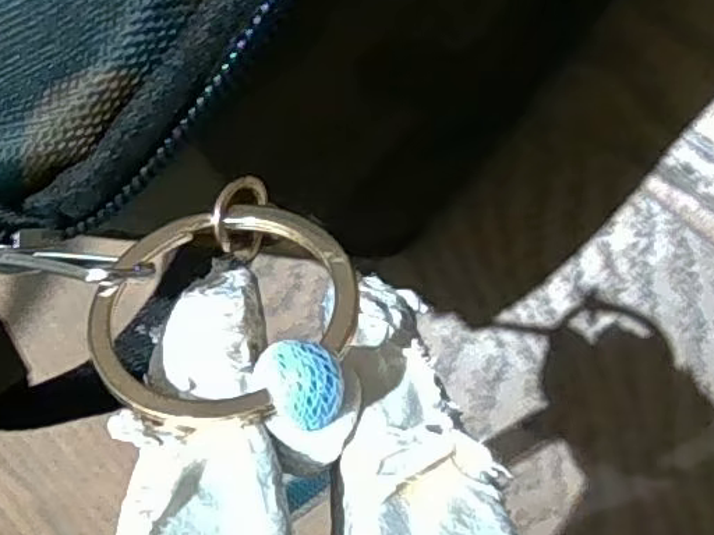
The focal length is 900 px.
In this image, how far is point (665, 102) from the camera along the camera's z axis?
0.811 feet

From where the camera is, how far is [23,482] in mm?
335

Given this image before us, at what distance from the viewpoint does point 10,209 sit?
13.4 centimetres

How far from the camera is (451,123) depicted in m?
0.241

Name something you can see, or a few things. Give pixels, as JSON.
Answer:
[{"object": "gold key ring", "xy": [221, 315]}]

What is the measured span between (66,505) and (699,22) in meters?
0.259

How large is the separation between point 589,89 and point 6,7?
0.557 feet

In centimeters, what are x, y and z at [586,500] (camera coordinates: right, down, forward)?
(6.2, 6.5, 25.5)

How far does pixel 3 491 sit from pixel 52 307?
0.267ft

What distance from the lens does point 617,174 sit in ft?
0.826

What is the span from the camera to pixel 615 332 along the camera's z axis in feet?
0.827

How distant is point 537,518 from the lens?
0.855ft

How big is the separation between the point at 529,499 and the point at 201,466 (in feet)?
0.626

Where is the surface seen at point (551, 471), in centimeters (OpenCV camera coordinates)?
(5.3, 5.8, 25.9)

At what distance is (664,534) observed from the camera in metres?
0.248
